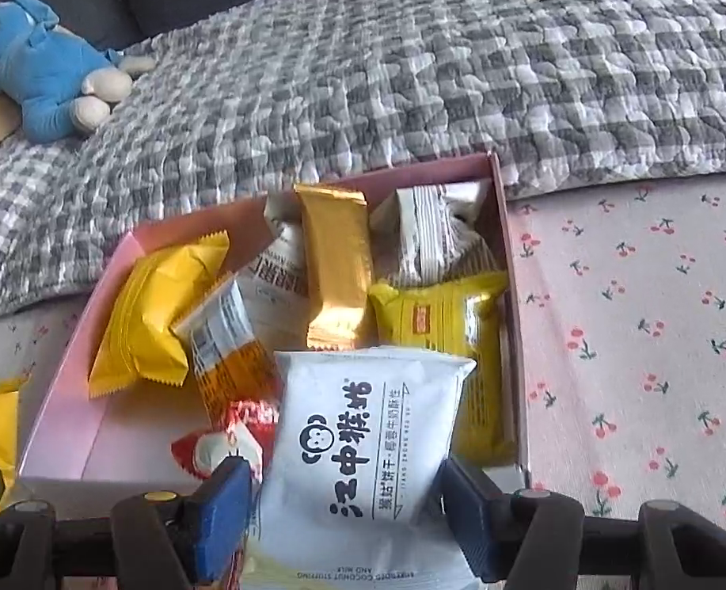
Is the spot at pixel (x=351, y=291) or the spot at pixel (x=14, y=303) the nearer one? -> the spot at pixel (x=351, y=291)
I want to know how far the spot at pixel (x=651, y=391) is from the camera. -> 24.0cm
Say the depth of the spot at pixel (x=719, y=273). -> 27.1cm
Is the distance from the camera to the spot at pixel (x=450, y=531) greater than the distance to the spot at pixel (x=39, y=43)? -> no
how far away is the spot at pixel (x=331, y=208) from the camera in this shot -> 31.5cm
